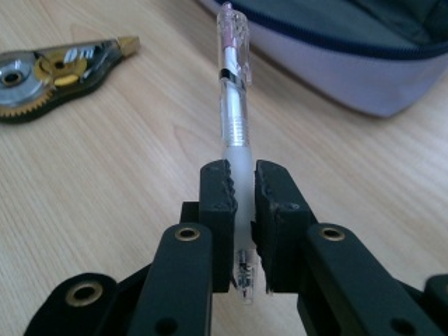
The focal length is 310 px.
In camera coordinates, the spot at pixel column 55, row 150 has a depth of 165 mm.
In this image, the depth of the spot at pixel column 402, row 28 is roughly 214 mm.
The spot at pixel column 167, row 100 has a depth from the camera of 186 mm.
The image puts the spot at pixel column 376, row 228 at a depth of 147 mm.
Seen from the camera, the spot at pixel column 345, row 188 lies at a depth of 158 mm.
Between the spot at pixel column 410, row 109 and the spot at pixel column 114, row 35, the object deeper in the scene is the spot at pixel column 114, row 35.
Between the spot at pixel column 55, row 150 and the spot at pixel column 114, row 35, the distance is 102 mm.
